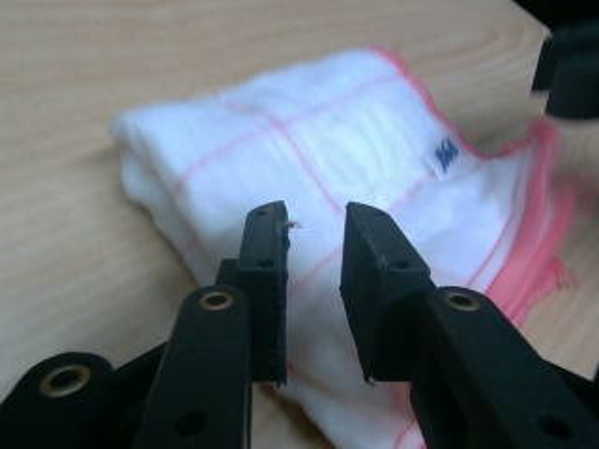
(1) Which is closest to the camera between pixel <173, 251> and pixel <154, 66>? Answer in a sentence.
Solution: Pixel <173, 251> is in front.
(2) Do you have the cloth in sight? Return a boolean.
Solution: true
